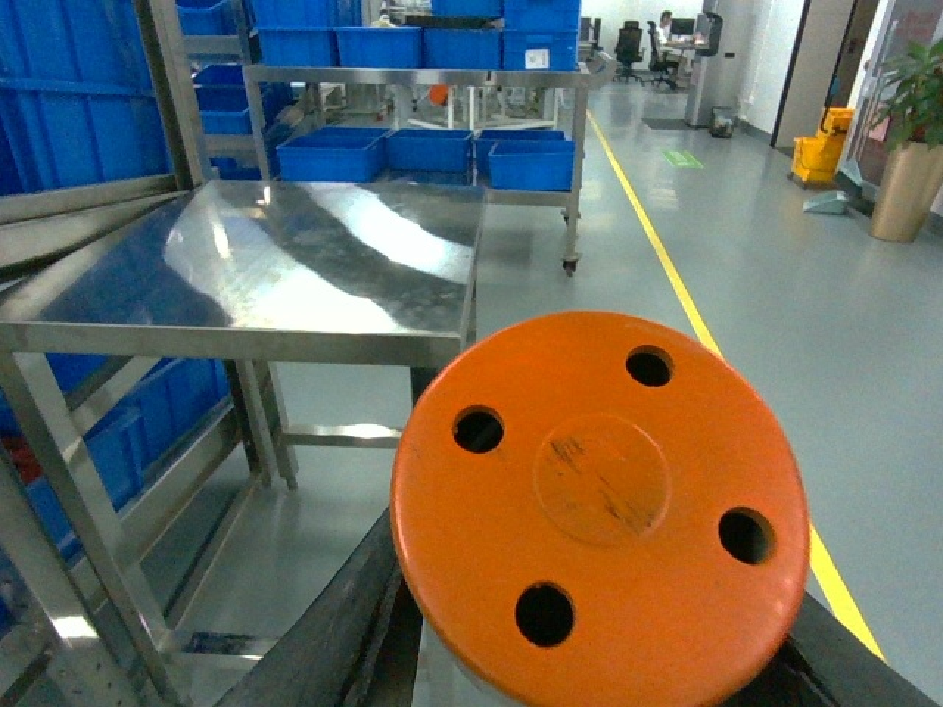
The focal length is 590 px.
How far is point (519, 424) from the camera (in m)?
0.066
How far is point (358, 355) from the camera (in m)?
0.615
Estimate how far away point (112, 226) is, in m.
0.882
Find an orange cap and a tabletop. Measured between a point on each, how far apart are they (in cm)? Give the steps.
Orange cap: pixel (604, 494), depth: about 6.4 cm
Tabletop: pixel (282, 282), depth: about 72.5 cm
Difference in the image plane: about 28.6 cm
Depth difference = 72.5 - 6.4 = 66.1 cm
Straight-line distance = sqrt(difference in the image plane^2 + depth difference^2) = sqrt(28.6^2 + 66.1^2) = 72.0 cm
